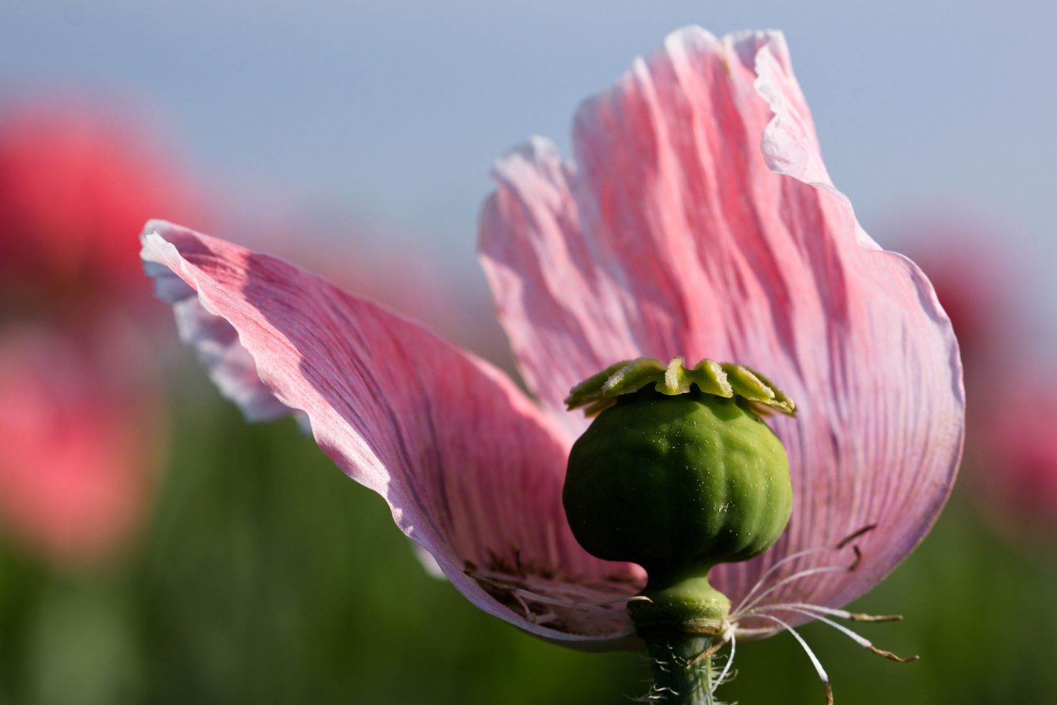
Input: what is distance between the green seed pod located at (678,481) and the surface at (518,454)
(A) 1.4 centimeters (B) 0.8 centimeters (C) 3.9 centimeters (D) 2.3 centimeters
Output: (C) 3.9 centimeters
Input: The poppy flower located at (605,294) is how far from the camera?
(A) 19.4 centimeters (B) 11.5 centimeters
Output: (A) 19.4 centimeters
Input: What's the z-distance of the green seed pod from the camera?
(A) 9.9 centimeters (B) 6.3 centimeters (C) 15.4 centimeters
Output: (C) 15.4 centimeters
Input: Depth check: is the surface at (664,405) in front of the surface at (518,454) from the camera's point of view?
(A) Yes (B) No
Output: (A) Yes
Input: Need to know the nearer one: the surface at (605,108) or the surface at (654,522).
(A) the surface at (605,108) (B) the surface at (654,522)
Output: (B) the surface at (654,522)
